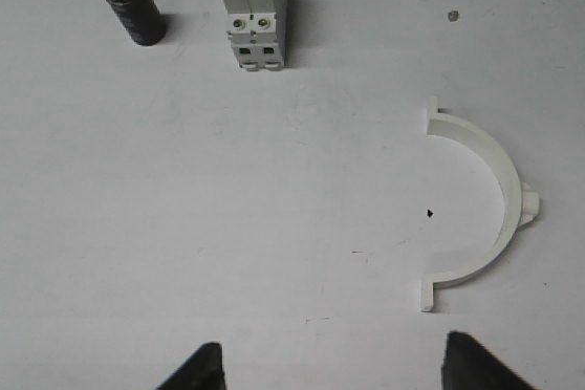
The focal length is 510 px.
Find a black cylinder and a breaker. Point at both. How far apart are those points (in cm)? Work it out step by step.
Black cylinder: at (138, 15), depth: about 38.9 cm
Breaker: at (257, 18), depth: about 36.5 cm
Offset across the image: about 9.2 cm
Depth offset = 38.9 - 36.5 = 2.4 cm
Straight-line distance = sqrt(offset across the image^2 + depth offset^2) = sqrt(9.2^2 + 2.4^2) = 9.5 cm
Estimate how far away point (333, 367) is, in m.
0.33
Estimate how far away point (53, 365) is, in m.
0.34
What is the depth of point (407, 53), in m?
0.40
